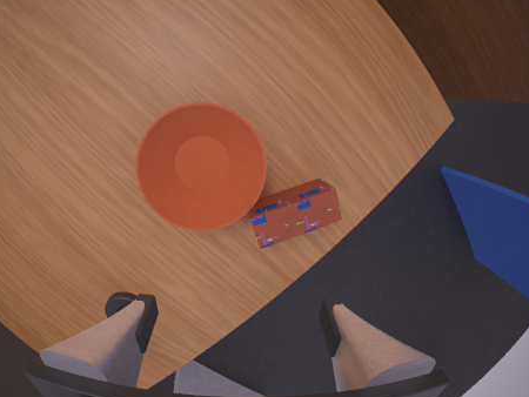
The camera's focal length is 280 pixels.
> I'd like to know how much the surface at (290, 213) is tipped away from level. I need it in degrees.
1 deg
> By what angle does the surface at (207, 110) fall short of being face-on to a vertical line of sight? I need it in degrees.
51 deg
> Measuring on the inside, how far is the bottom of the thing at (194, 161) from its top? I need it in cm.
5.0 cm
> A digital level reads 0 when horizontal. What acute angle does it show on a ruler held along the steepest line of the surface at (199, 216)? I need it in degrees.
50 deg
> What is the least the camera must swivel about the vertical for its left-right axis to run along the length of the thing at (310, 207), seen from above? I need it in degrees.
17 deg
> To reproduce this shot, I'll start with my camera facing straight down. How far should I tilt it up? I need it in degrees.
19 deg
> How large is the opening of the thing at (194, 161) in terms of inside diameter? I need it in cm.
17.1 cm
